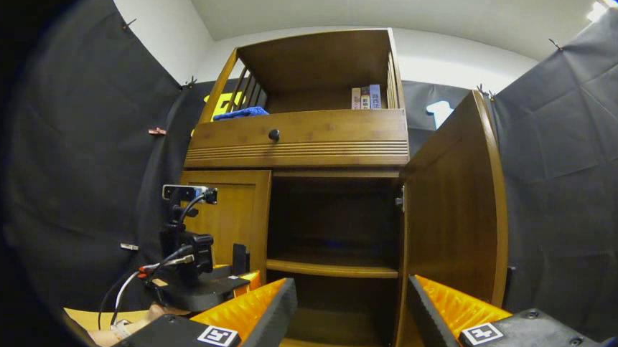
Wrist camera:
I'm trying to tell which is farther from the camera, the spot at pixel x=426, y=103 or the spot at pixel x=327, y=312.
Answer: The spot at pixel x=426, y=103.
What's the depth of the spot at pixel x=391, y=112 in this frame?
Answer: 46.6 centimeters.
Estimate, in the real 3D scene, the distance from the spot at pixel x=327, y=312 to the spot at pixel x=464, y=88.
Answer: 148.7 centimeters.
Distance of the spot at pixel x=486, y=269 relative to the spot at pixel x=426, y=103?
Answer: 118.0 centimeters.
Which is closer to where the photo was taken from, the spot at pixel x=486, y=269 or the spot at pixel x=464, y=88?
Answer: The spot at pixel x=486, y=269.
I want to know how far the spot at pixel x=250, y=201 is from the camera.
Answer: 48.3 centimeters.
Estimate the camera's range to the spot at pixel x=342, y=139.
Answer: 47.2 centimeters.
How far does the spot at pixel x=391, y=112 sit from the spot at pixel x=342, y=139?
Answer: 13.0 centimeters.
